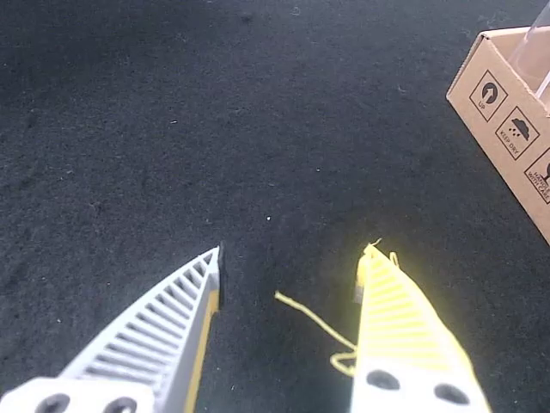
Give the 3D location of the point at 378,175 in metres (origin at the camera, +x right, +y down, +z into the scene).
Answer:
(0.074, -0.018, 0.253)

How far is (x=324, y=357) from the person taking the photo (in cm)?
18.6

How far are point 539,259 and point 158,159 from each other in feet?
0.768

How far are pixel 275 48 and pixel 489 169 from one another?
0.191 metres

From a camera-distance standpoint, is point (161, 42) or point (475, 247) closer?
point (475, 247)

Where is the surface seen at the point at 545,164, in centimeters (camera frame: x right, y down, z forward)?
(16.1, -2.2, 22.5)

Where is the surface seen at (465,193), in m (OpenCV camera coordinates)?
(0.127, -0.006, 0.248)

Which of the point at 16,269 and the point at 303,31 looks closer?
the point at 16,269

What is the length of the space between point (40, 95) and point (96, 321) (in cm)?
18.2

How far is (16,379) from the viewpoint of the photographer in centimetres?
17.3

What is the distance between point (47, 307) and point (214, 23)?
27.0cm

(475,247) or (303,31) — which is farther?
(303,31)

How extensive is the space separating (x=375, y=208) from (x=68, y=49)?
0.896ft

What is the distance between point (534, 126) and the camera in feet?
0.744

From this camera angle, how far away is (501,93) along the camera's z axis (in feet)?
0.801

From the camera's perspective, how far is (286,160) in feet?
0.843

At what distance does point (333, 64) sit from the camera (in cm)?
32.2

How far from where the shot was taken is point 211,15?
1.175 ft

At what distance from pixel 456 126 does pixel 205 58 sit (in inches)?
7.87

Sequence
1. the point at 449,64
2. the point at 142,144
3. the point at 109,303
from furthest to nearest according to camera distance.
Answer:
the point at 449,64 > the point at 142,144 > the point at 109,303

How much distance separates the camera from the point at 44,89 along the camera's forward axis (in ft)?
0.944

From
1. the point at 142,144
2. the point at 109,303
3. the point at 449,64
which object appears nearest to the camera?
the point at 109,303

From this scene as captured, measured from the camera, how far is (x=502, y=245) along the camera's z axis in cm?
22.6
